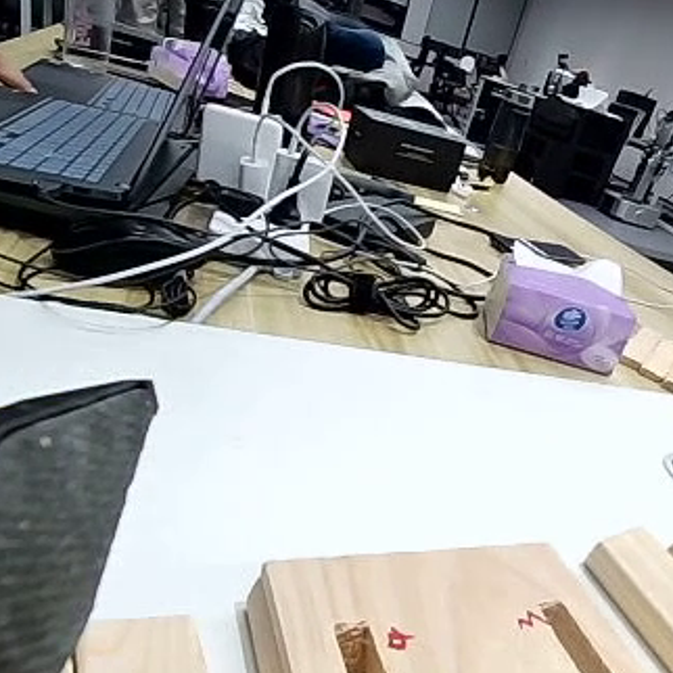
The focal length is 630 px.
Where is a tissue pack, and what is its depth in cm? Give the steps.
Pixel: (561, 316)
Opposite edges: (549, 356), (573, 274)
Size in pixels = √((573 - 549)² + (356 - 274)²) = 85 px
Real size ≈ 8.3 cm
Distance = focal length · real size / size in pixels = 630 · 8.3 / 85 = 61.5 cm
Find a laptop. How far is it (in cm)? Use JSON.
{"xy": [74, 157], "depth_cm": 57.7}
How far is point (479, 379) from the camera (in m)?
0.519
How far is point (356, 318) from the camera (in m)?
0.561
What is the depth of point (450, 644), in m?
0.236
